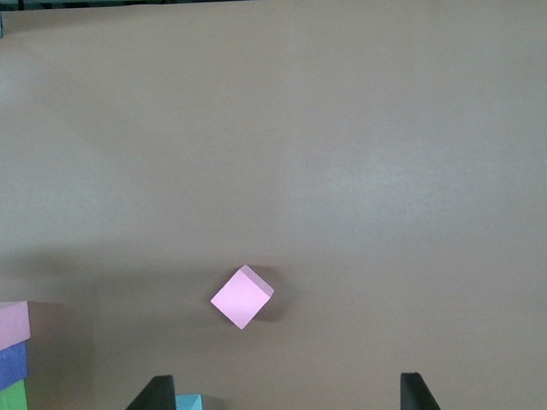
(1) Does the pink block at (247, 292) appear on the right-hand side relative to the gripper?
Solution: no
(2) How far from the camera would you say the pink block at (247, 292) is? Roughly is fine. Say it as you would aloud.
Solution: five hundred twenty-seven millimetres
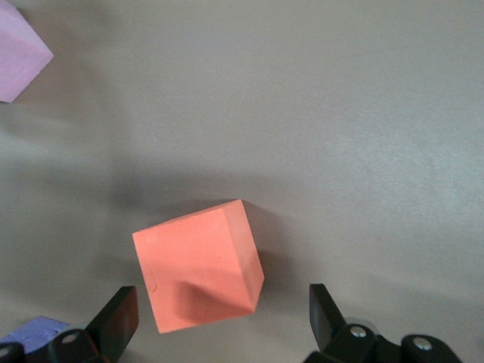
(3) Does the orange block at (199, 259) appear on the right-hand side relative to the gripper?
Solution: no
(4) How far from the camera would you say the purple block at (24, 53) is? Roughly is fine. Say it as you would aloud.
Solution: two hundred twenty-eight millimetres
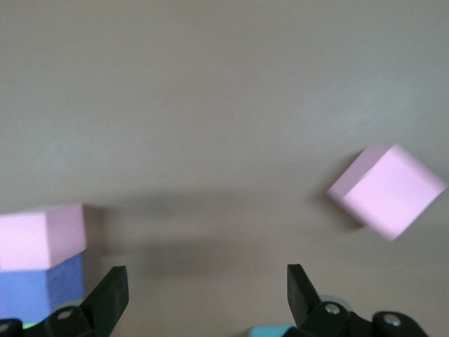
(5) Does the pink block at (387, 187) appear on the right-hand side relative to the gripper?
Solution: yes
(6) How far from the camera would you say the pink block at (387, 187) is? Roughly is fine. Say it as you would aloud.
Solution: two hundred forty-three millimetres
